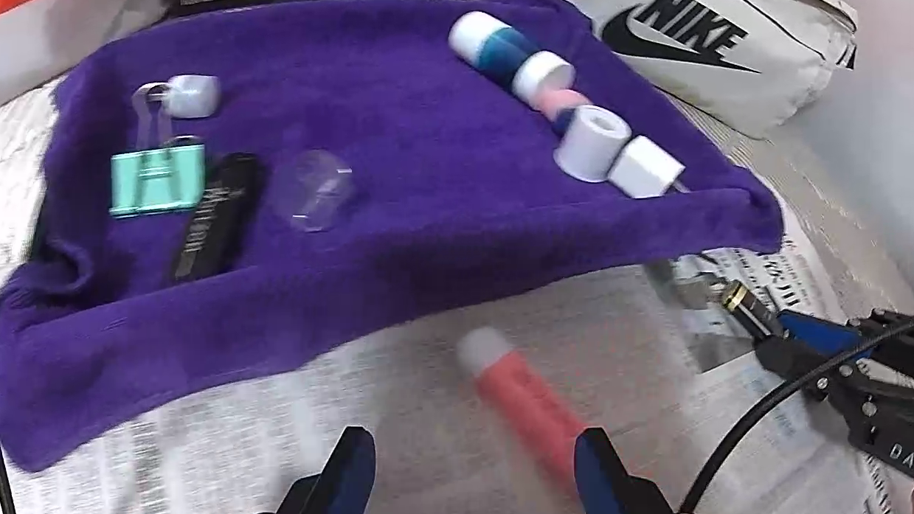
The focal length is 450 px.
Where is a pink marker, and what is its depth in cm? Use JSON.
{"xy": [519, 393], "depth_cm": 14.5}
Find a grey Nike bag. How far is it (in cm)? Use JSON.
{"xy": [667, 2], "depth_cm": 26.6}
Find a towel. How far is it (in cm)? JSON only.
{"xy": [372, 120], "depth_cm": 20.8}
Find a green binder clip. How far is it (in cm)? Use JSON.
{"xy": [156, 177], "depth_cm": 14.4}
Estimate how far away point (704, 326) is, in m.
0.20
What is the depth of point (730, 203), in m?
0.20
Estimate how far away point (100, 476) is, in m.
0.10
